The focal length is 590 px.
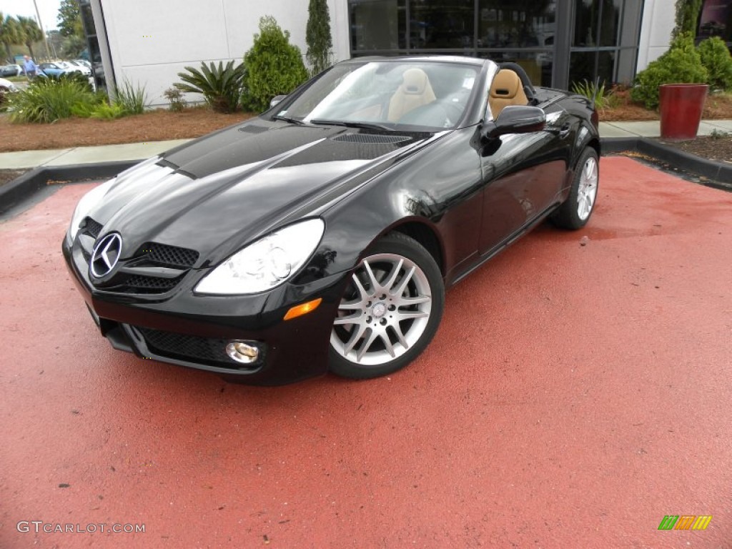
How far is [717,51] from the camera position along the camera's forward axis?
33.9 feet

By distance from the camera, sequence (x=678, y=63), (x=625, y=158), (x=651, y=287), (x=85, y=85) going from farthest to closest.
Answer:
1. (x=85, y=85)
2. (x=678, y=63)
3. (x=625, y=158)
4. (x=651, y=287)

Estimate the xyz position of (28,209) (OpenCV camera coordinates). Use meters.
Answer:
(-3.51, -0.68, 6.14)

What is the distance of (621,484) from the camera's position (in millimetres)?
2221

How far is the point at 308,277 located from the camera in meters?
2.36

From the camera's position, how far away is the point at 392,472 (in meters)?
2.32

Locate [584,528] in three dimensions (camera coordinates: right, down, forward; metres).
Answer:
(0.75, 0.88, 2.04)

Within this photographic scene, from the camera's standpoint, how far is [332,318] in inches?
97.0

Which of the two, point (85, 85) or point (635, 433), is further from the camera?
point (85, 85)

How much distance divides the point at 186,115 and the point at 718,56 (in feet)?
31.1

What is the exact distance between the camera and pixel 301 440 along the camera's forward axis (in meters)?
2.52

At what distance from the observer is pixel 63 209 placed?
6035 millimetres

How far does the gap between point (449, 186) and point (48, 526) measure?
7.32 ft

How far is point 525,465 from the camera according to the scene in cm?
233

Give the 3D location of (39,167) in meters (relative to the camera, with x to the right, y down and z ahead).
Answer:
(-4.05, -1.33, 7.31)

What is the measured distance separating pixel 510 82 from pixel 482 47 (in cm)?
718

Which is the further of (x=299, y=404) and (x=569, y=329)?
(x=569, y=329)

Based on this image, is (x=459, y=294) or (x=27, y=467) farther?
(x=459, y=294)

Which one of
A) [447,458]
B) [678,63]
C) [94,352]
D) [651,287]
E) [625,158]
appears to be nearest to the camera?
[447,458]

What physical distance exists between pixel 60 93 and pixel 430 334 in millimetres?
10485

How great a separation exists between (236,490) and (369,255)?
1.09 meters

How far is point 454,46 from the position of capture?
1099 cm

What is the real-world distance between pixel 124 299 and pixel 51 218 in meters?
3.99
